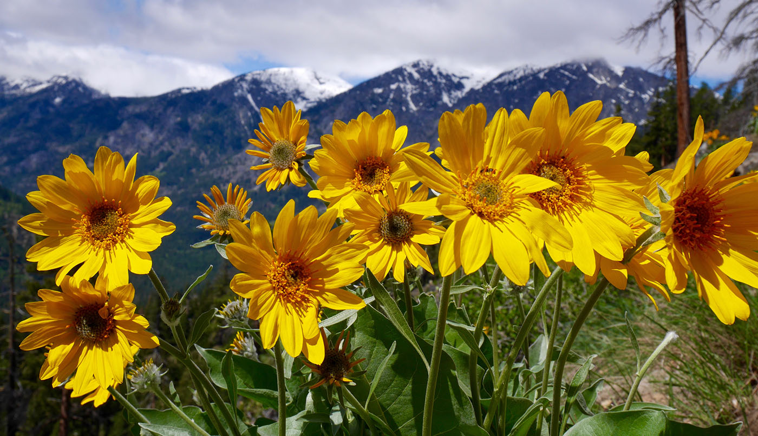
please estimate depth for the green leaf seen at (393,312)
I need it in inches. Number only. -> 8
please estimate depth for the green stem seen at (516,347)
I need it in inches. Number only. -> 9
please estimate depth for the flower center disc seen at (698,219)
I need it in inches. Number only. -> 8
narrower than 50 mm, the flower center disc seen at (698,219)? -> Yes.
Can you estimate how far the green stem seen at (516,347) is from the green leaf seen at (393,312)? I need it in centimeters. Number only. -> 6
